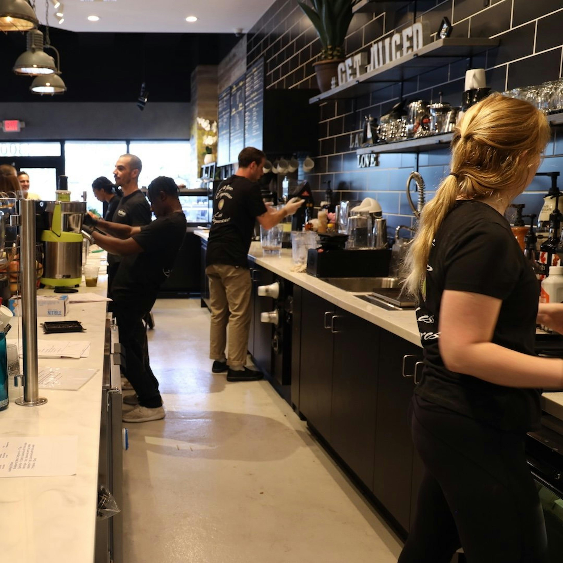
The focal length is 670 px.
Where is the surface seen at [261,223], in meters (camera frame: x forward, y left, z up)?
(4.84, 0.15, 0.42)

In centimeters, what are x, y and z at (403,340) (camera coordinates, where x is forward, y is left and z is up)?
(248, -45, -22)

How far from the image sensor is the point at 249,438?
3848 mm

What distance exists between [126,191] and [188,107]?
7.05 metres

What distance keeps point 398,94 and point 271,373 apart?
2.05 metres

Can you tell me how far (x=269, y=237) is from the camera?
5.27 m

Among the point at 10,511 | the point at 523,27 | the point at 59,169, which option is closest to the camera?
the point at 10,511

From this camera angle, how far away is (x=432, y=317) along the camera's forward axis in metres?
1.60

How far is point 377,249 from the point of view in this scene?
12.7 feet

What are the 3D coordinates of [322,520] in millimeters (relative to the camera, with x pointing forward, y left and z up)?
(2896, -179, -1036)

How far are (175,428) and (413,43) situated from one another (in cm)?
258

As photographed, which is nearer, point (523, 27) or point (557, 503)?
point (557, 503)

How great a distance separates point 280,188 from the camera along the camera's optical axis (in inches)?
266

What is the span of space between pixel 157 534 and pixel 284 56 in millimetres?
5294

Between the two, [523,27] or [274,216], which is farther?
[274,216]

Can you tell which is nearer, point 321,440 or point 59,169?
point 321,440

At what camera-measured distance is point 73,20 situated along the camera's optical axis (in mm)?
8102

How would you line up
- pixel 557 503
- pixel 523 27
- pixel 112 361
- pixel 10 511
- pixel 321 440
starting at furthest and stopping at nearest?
1. pixel 321 440
2. pixel 523 27
3. pixel 112 361
4. pixel 557 503
5. pixel 10 511

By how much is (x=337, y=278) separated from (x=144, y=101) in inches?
307

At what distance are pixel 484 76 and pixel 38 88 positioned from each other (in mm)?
5067

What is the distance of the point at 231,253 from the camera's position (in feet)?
15.7

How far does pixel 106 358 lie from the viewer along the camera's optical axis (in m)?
2.23

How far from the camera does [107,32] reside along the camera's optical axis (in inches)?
424
